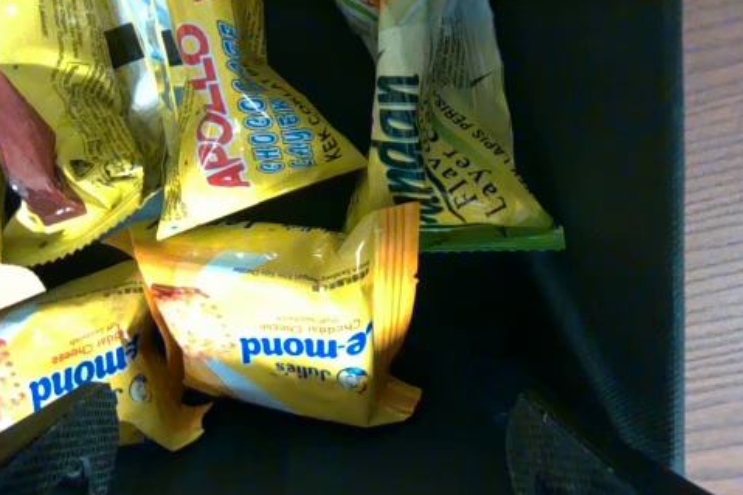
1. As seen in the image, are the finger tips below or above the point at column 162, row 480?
Above.
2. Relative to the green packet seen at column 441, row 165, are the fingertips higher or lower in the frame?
Lower.
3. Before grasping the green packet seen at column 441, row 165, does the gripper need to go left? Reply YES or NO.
NO.
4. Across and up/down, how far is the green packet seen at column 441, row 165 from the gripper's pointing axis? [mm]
Right: 31 mm / up: 36 mm.
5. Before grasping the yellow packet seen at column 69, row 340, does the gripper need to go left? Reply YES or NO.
YES.
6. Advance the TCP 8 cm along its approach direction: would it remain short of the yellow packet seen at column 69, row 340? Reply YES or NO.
NO.
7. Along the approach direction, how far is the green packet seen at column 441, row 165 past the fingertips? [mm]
39 mm.
